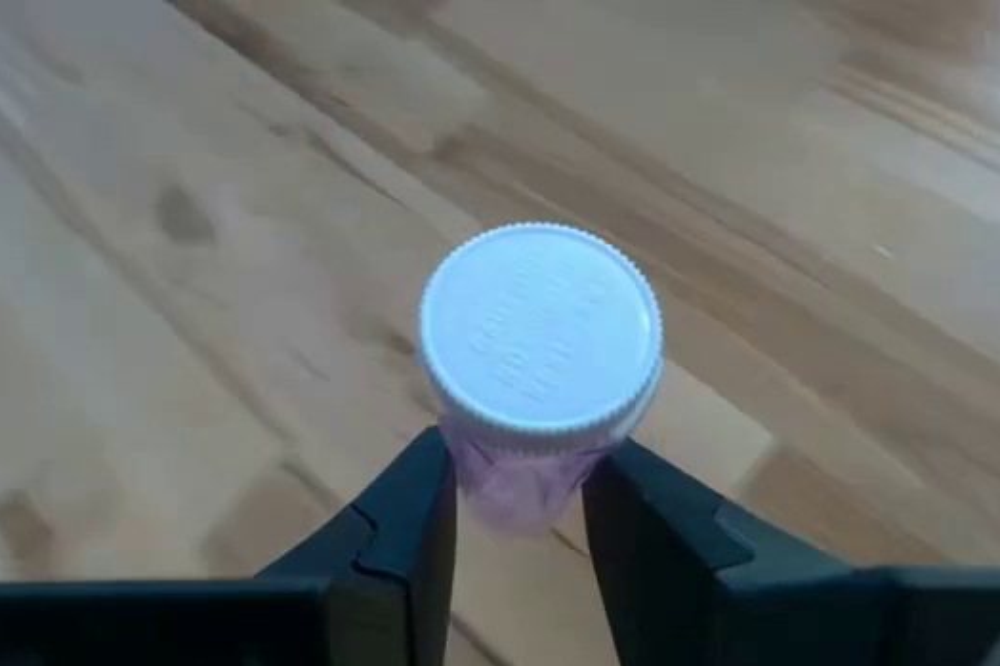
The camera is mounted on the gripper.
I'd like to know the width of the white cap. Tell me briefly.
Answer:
It's about 2.7 centimeters across.
